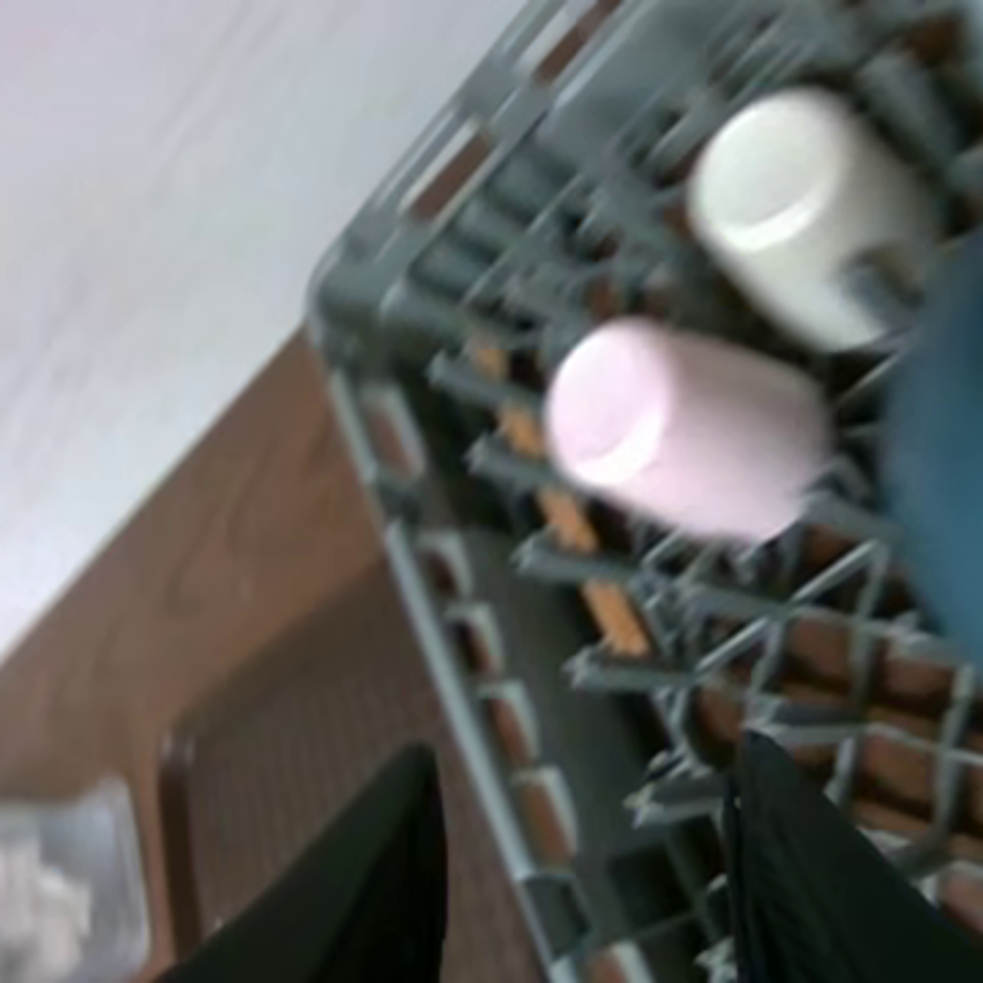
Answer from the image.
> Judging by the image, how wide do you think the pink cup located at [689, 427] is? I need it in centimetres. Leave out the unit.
6.2
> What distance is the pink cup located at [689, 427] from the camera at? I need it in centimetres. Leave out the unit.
28.2
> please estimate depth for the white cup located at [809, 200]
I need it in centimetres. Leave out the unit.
28.6
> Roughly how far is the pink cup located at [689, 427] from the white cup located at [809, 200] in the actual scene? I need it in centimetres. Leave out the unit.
8.4
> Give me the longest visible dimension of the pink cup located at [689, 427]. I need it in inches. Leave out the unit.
4.0
